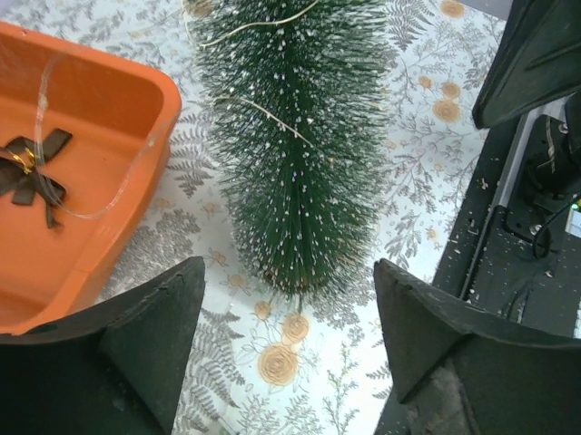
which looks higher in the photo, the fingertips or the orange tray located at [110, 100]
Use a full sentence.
The orange tray located at [110, 100] is higher in the photo.
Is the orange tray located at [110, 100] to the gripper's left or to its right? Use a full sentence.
With respect to the fingers, the orange tray is located on the left.
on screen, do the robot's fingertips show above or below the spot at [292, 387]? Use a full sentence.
The robot's fingertips appear above the spot at [292, 387] in the image.
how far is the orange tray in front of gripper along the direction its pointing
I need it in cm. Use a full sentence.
The remaining forward travel before the fingers are even with the orange tray is 27.9 cm.
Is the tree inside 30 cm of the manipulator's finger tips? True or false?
true
